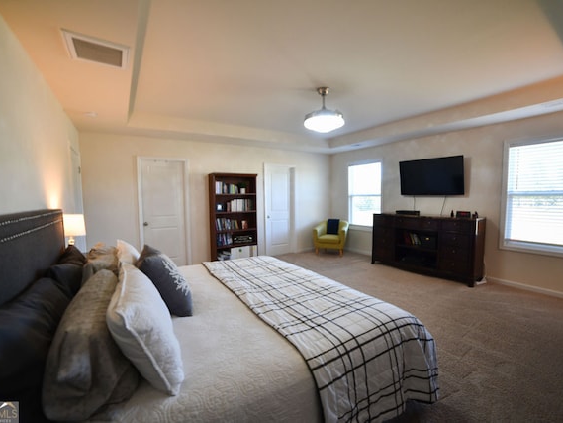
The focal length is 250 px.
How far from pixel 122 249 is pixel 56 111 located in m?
1.70

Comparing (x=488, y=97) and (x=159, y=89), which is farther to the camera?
(x=488, y=97)

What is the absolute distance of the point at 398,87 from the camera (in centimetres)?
298

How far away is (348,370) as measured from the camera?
1.23 metres

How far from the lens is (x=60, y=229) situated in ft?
6.75

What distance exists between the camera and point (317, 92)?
3.06 meters

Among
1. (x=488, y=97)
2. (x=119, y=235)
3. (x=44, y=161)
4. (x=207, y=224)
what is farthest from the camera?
(x=207, y=224)

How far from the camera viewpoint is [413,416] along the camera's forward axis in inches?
62.5

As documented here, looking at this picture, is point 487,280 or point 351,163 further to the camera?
point 351,163

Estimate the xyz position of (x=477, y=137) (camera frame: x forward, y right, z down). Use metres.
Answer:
(4.00, 3.02, -1.15)

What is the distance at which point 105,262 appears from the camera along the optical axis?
1728mm

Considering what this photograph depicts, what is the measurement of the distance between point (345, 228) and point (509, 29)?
3900mm

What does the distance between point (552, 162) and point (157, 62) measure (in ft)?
15.9

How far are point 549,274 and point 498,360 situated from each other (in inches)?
86.5

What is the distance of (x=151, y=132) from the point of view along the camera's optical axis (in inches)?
153

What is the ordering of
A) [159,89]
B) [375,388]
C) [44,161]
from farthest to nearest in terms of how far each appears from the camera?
[159,89], [44,161], [375,388]

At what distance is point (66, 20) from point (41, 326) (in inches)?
65.6

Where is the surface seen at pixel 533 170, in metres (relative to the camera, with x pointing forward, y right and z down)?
(3.54, 3.41, -0.55)

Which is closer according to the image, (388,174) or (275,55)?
(275,55)

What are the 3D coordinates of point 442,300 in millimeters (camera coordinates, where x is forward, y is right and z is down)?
(3260, 2035, 1129)

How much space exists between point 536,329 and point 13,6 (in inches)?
187

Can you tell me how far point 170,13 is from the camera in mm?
1669

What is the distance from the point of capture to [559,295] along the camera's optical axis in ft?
11.0
